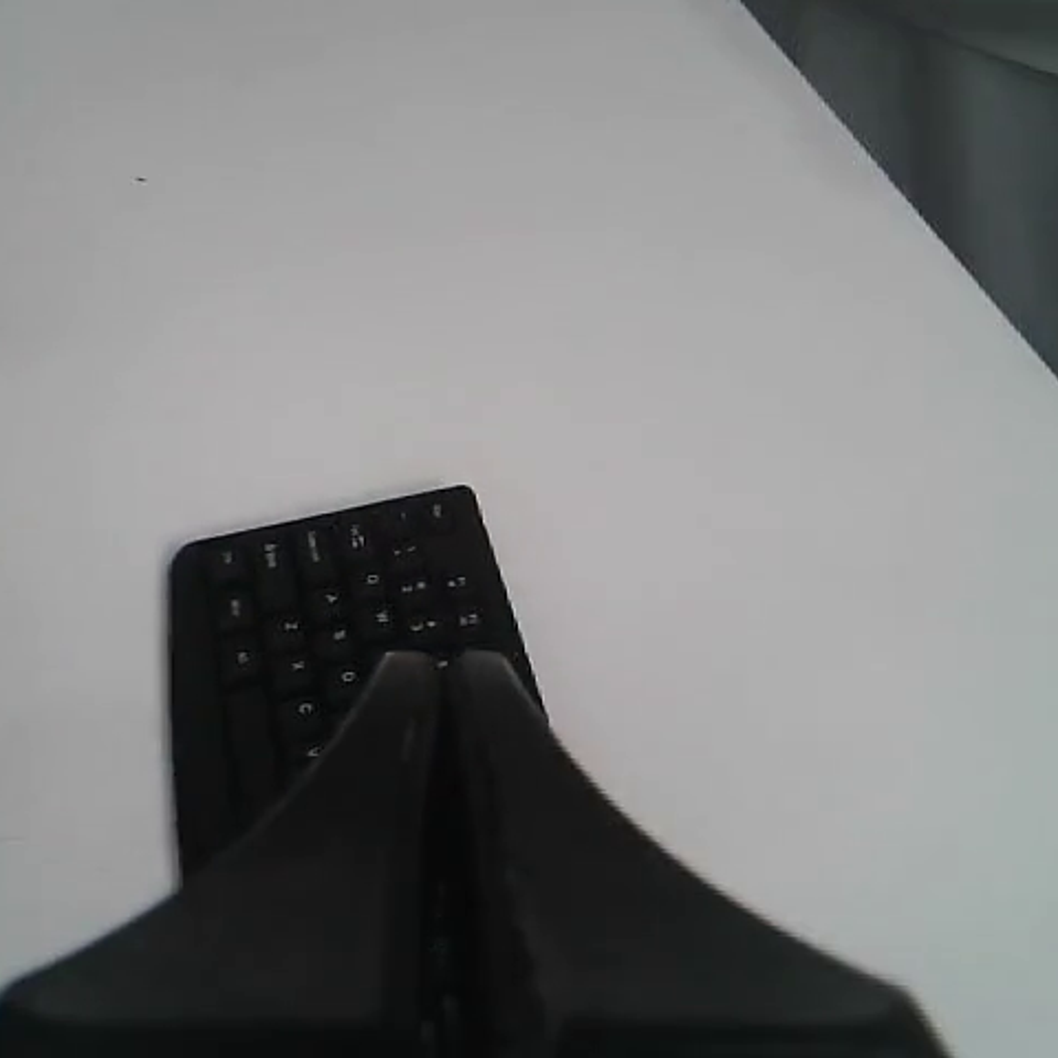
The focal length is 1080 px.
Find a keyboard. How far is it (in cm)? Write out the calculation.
Location: (285, 611)
Opposite edges: (171, 713), (508, 604)
Apparent span = √((508 - 171)² + (713 - 604)²) = 354 px
Real span ≈ 14.5 cm
Distance from the camera = focal length × real span / apparent span = 1080 × 14.5 / 354 = 44.2 cm
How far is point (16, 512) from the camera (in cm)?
51.0
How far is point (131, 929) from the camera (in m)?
0.065
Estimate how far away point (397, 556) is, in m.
0.474
